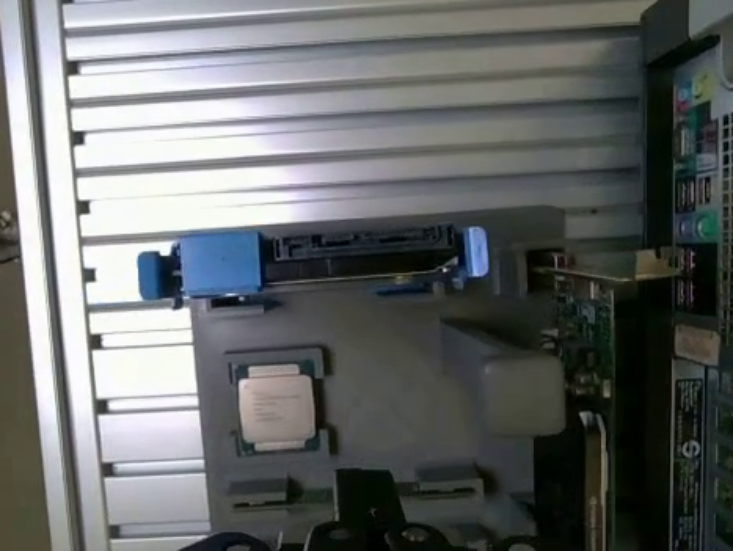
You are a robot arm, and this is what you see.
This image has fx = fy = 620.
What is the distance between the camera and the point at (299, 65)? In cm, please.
Roughly 35.4 cm from the viewpoint.
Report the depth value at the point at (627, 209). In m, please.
Depth: 0.369 m.
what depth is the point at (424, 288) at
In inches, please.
Somewhere near 12.9 in.
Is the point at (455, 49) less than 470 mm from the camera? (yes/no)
yes
